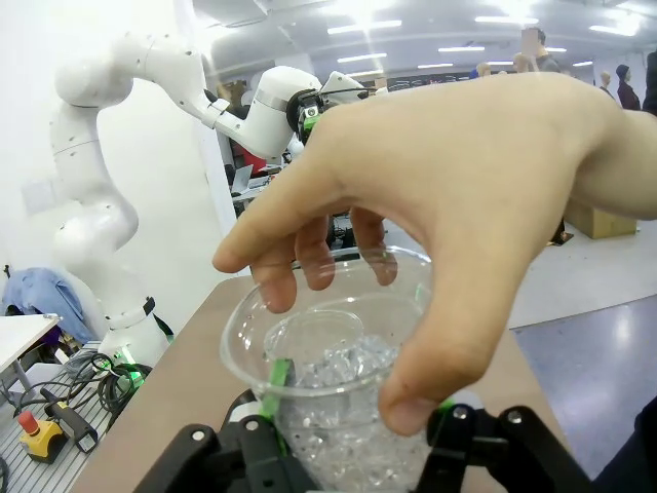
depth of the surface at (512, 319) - 201.9 cm
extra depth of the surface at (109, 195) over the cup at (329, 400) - 60.2 cm
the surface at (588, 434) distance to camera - 111.5 cm
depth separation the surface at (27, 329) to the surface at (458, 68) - 398.4 cm
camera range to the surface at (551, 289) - 219.6 cm
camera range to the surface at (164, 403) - 50.0 cm
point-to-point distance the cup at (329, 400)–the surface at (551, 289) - 260.8 cm
